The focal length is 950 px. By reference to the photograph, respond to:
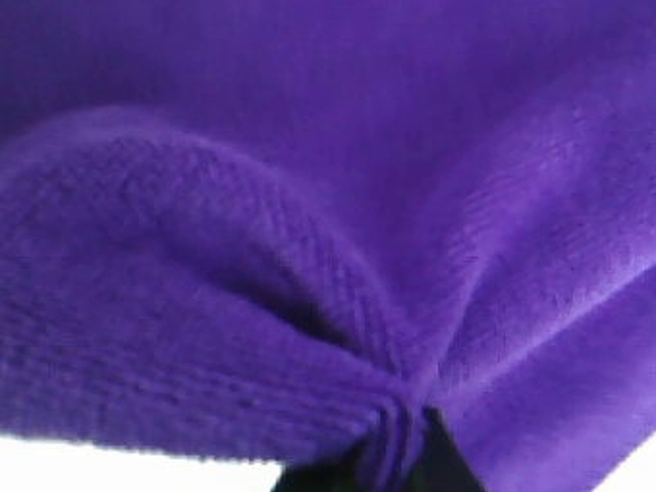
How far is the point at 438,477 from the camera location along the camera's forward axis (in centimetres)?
9.7

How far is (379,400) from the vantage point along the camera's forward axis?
0.112m

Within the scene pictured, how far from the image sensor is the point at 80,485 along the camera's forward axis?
16.6 cm

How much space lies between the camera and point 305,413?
0.108m

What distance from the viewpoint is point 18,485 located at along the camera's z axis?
0.162 meters
